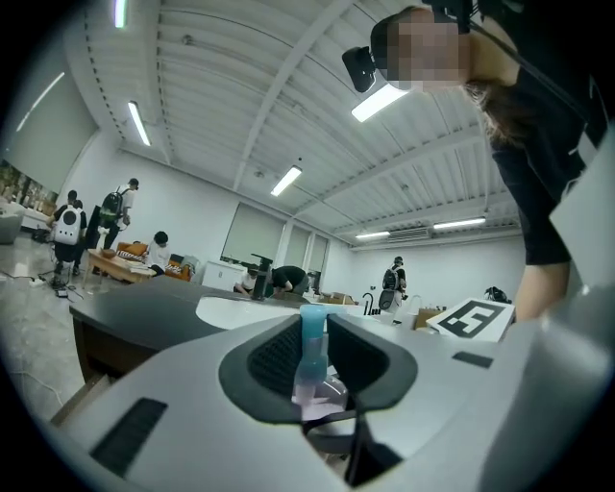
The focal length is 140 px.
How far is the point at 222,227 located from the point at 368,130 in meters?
3.760

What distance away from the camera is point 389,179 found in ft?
7.801

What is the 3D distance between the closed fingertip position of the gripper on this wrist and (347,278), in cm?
568.0

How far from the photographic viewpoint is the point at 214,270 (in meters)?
2.895

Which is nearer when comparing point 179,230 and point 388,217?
point 179,230

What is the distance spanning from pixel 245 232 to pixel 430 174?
440.2 centimetres

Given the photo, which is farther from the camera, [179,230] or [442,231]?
[442,231]

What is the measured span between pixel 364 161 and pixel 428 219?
2468 millimetres

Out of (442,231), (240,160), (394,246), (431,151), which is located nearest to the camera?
(431,151)

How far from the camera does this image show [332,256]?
17.081ft

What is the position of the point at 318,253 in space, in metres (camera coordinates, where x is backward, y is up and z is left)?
(-5.104, -0.252, -0.303)

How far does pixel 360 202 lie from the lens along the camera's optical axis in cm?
335.2

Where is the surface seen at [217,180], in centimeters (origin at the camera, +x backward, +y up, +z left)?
(-322.3, 171.9, 240.0)

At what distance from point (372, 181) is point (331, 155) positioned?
3.179ft

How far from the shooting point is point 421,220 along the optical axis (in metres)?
3.298

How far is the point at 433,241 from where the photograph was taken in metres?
3.425

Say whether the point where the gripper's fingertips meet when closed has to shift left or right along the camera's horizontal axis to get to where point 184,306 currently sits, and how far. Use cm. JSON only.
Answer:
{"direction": "left", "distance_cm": 29.8}

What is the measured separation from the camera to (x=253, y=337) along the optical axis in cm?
6.7

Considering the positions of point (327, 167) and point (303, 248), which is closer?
point (327, 167)

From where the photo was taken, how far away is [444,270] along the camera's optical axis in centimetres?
317.2

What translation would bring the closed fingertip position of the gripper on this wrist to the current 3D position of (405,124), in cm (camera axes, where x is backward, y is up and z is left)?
(-121.7, 160.9, -120.3)

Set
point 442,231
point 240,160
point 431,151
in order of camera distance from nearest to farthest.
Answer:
point 431,151
point 240,160
point 442,231

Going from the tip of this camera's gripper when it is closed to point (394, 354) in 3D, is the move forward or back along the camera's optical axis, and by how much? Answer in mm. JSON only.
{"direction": "back", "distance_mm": 59}

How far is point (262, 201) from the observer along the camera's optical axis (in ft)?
12.664

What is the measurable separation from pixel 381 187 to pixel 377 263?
119.54 inches

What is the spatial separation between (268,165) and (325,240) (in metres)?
3.285

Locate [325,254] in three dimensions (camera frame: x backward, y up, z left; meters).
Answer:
(-5.239, -0.294, -0.556)
